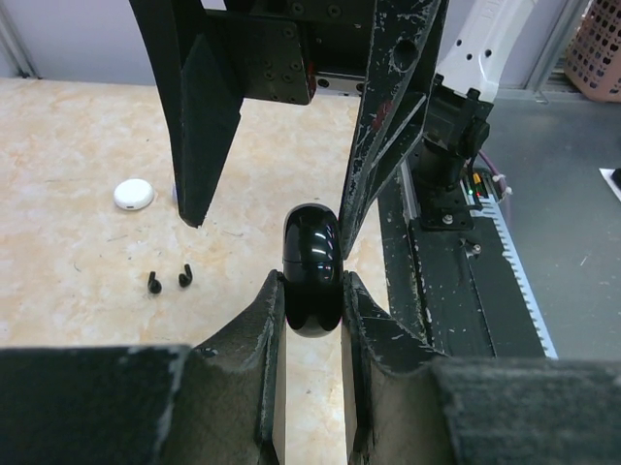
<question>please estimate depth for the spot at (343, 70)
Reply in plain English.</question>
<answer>About 0.183 m from the camera.</answer>
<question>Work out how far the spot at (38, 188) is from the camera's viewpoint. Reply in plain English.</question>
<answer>Looks like 0.517 m.</answer>
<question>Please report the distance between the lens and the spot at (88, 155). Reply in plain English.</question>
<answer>The spot at (88, 155) sits about 0.568 m away.</answer>
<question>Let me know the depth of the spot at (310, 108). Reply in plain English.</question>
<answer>Approximately 0.683 m.</answer>
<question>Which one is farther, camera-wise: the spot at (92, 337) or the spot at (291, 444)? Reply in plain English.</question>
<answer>It would be the spot at (92, 337).</answer>
